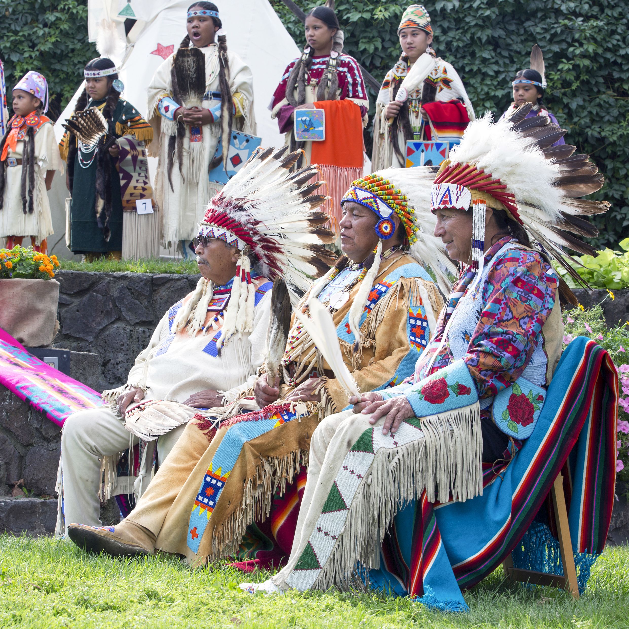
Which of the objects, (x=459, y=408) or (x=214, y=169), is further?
(x=214, y=169)

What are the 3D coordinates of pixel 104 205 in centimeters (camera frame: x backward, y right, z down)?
(-1598, -187, -97)

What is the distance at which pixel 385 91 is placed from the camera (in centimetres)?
1595

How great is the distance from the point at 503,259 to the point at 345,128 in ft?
29.9

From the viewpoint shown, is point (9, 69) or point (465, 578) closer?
point (465, 578)

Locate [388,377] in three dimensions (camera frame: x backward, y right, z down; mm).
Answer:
(-7359, 305, 260)

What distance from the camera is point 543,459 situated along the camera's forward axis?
612 cm

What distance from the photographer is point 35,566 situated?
22.3 ft

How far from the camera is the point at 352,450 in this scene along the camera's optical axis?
20.0ft

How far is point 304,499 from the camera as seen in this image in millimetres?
6395

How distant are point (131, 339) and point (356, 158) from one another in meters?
2.95

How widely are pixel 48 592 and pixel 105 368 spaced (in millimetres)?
7988

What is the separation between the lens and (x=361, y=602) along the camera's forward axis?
5.79 metres

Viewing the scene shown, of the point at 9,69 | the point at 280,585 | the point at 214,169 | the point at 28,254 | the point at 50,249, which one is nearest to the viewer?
the point at 280,585

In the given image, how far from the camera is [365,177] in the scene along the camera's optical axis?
834 centimetres

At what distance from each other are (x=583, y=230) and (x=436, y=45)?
1577 cm

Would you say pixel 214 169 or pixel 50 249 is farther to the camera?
pixel 50 249

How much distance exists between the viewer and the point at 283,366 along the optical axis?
8.11 metres

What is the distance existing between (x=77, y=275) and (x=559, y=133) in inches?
307

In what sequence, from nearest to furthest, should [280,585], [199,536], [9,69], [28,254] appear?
[280,585] → [199,536] → [28,254] → [9,69]

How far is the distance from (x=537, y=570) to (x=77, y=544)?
187 cm

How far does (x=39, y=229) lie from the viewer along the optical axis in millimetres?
17016

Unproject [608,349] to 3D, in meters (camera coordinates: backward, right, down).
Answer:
(-10.76, 1.76, 0.21)
